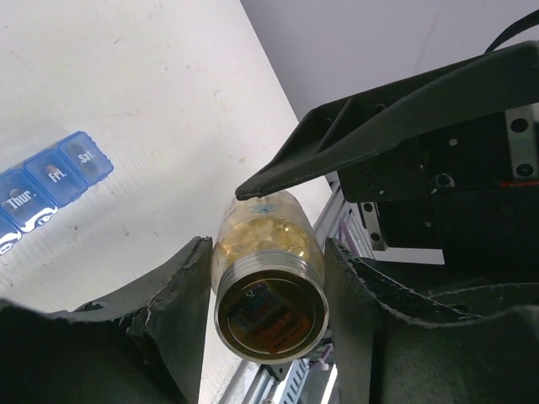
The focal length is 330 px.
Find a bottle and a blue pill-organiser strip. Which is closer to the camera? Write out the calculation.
Bottle: pixel (268, 258), depth: about 11.3 cm
Blue pill-organiser strip: pixel (51, 178), depth: about 23.5 cm
Compare the depths: 11.3 < 23.5
Closer: bottle
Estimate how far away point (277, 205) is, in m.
0.151
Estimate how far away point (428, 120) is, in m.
0.130
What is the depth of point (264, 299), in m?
0.109
